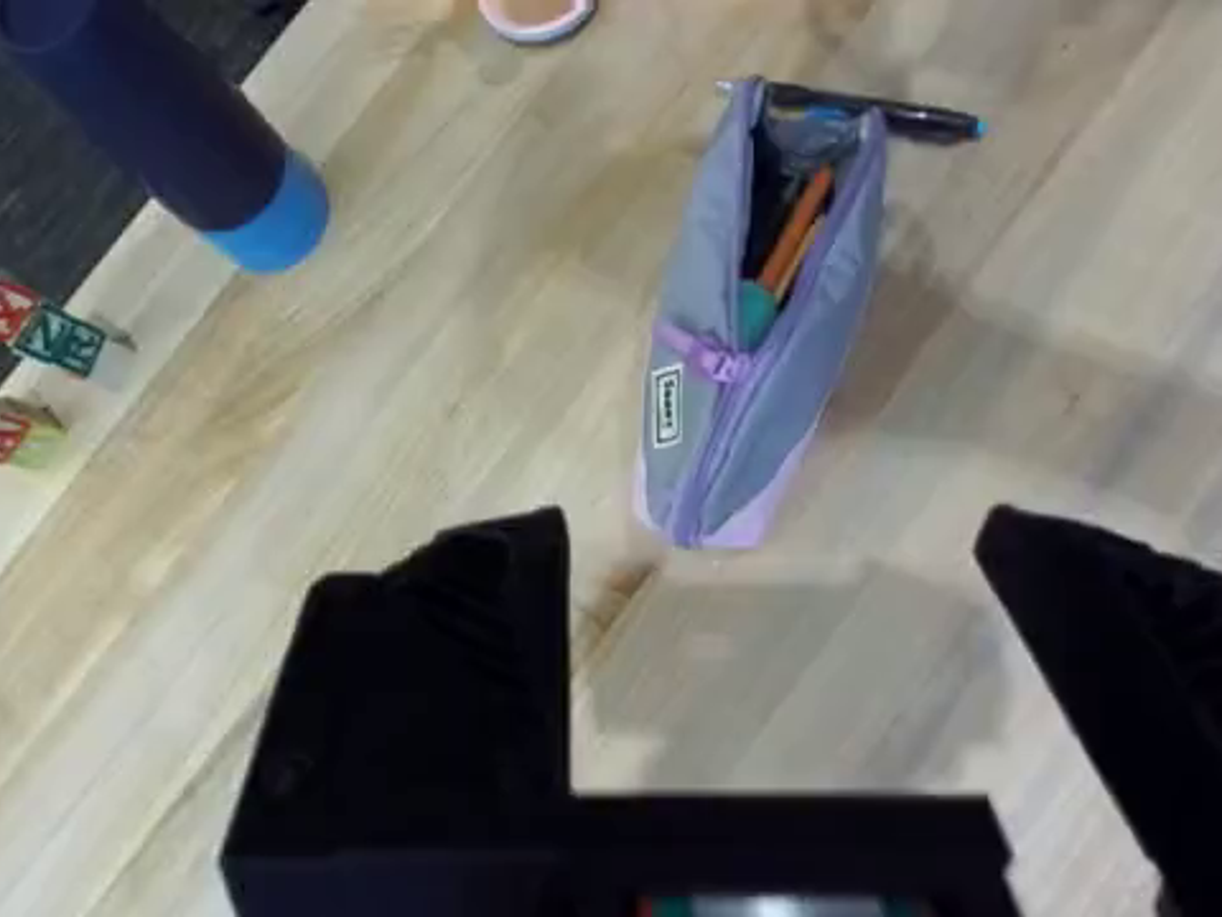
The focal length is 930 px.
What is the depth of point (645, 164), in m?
0.538
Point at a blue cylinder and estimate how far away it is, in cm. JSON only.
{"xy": [126, 75], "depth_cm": 41.6}
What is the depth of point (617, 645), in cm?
48.4
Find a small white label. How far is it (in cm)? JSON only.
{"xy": [663, 378], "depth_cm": 45.3}
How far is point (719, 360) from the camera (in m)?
0.405
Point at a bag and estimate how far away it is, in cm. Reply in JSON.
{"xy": [737, 390], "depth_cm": 40.6}
